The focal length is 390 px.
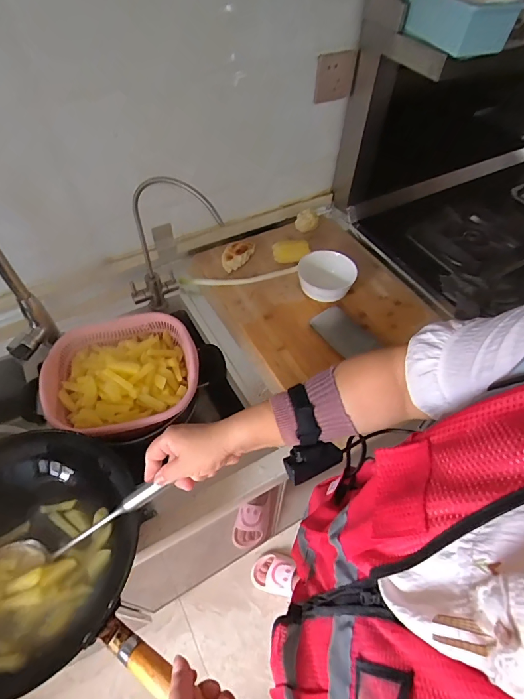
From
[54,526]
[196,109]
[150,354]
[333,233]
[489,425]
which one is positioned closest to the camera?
[489,425]

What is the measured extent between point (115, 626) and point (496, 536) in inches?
16.90

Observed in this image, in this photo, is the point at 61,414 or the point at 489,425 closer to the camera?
the point at 489,425

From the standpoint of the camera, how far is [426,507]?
10.76 inches

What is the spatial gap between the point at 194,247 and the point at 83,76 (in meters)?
0.402

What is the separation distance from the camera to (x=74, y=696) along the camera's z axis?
103.7cm

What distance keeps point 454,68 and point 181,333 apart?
0.659m

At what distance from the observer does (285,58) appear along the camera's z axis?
0.741m

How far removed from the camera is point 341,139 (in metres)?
0.931

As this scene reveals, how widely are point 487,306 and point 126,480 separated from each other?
788 millimetres

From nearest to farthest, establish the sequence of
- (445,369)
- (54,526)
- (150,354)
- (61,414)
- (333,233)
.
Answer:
(445,369) → (54,526) → (61,414) → (150,354) → (333,233)

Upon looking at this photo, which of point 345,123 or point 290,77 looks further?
point 345,123

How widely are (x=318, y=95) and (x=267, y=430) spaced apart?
2.389ft

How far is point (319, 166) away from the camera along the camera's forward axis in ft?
3.242

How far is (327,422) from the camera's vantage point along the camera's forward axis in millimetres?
450

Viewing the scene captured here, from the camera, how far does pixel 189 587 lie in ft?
3.764

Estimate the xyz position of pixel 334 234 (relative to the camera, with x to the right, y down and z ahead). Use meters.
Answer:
(0.186, -0.295, 1.003)

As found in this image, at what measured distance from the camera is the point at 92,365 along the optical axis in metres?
0.748

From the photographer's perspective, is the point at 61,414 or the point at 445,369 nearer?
the point at 445,369

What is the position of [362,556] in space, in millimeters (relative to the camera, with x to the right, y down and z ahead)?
(87, 178, 337)

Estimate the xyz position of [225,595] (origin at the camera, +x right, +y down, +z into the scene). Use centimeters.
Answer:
(-10.7, 72.8, 115.9)

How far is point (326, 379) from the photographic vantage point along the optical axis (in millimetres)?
457

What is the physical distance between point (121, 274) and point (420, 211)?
0.771 metres
